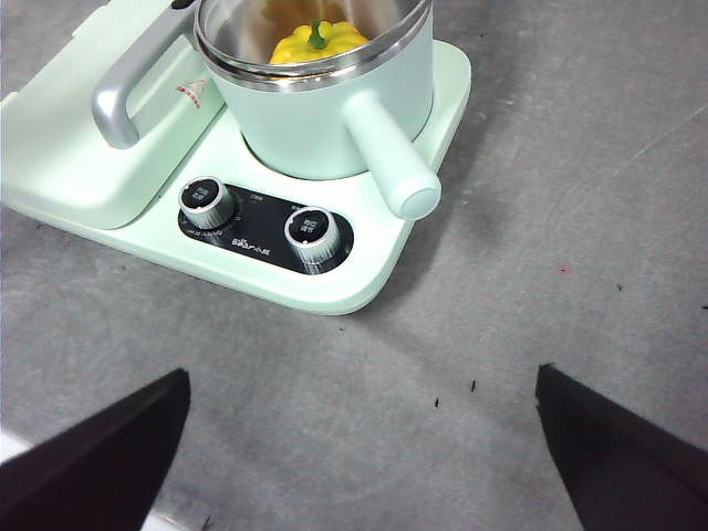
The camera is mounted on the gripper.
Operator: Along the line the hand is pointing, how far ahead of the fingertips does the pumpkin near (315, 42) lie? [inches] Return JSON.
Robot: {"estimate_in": 11.3}
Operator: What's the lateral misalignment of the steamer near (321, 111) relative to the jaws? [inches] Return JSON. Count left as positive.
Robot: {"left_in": 1.0}
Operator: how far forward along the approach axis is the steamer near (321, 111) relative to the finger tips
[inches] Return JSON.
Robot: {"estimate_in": 8.4}
